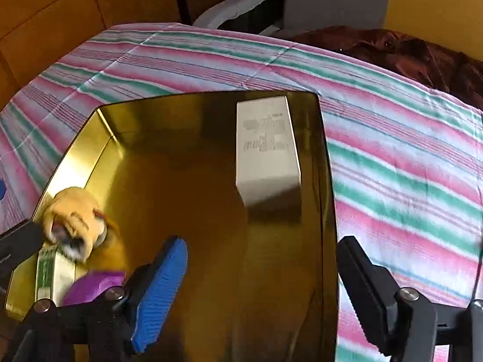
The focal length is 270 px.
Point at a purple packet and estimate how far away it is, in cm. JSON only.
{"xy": [95, 285], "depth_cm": 17.1}
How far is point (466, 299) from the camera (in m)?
0.168
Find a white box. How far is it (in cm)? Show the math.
Location: (267, 149)
Opposite edges: (236, 155), (295, 145)
Size in the image = sqrt((295 - 236)**2 + (155 - 145)**2) = 60 px
True size ~ 5.0 cm
Depth = focal length * true size / size in the image = 270 * 5.0 / 60 = 22.5 cm
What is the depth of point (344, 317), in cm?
17.8
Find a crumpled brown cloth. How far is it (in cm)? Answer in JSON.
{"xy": [464, 66], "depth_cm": 54.8}
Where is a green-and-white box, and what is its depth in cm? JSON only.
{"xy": [52, 272], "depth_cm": 17.6}
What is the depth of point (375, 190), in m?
0.249
